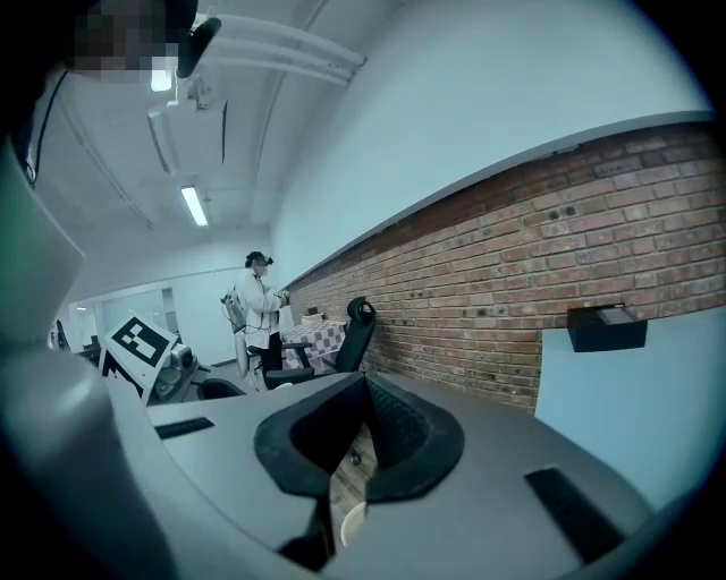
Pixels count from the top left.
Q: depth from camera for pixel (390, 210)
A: 907 mm
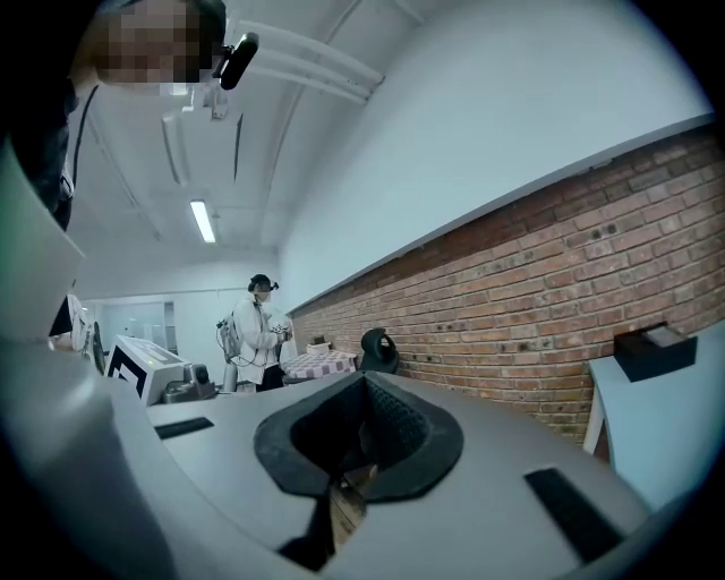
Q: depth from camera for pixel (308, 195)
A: 2016 mm
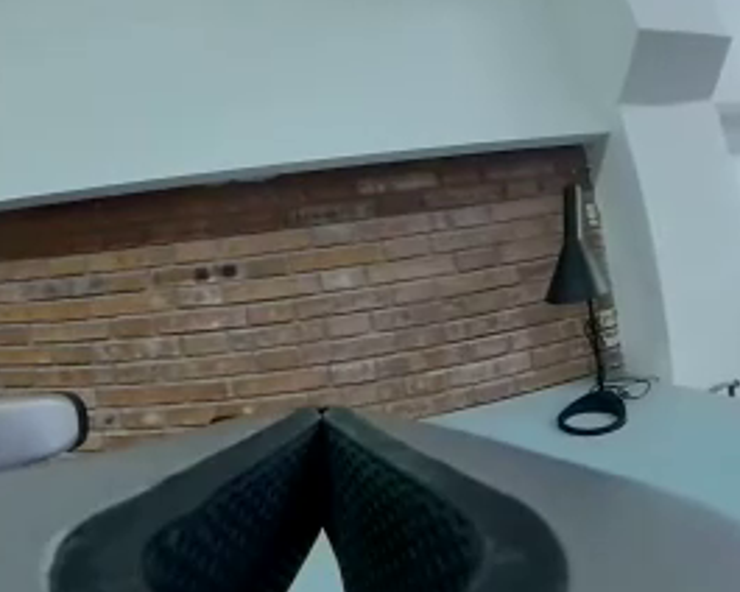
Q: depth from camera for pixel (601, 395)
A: 970 mm
